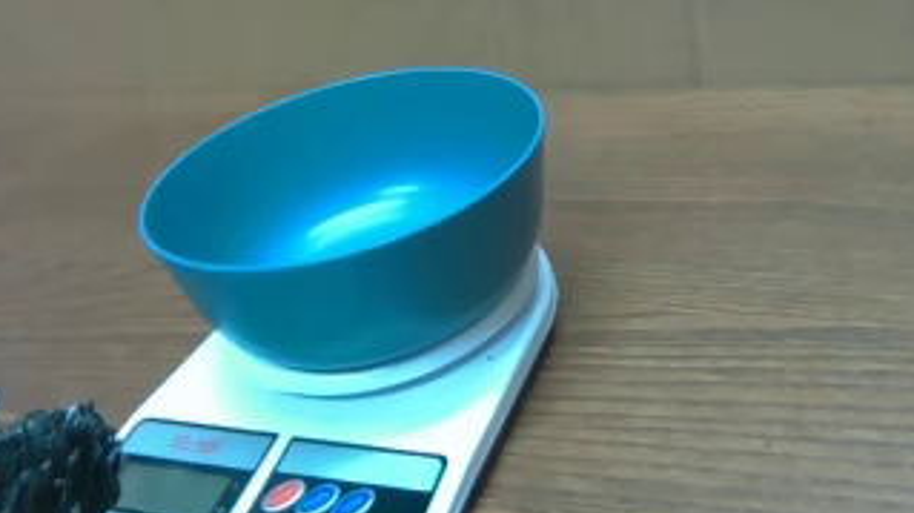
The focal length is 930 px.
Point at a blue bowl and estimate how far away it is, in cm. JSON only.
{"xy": [339, 222], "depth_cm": 45.7}
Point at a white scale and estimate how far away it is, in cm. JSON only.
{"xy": [302, 471], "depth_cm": 33.9}
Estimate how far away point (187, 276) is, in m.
0.335
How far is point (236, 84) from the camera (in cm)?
79.7
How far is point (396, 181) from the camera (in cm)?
46.6
